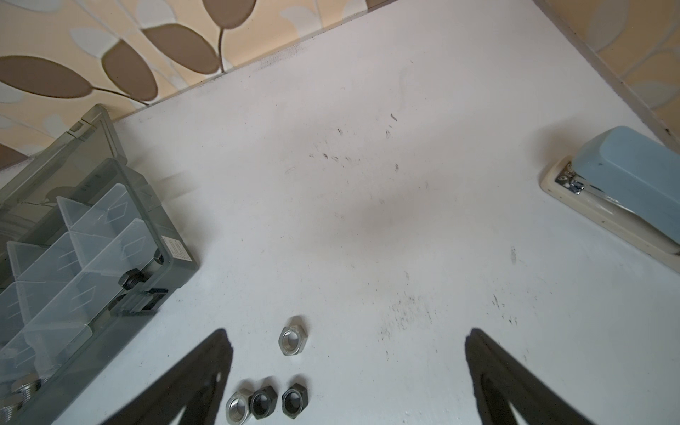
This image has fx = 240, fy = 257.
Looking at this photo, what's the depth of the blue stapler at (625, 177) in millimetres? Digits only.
173
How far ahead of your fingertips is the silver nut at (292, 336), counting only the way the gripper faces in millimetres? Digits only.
100
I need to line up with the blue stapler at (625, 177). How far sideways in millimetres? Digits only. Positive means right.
+202
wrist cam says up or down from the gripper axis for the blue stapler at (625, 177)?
up
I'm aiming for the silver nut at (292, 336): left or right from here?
left
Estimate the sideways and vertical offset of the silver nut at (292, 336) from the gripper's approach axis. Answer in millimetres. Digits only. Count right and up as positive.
(-57, -130)
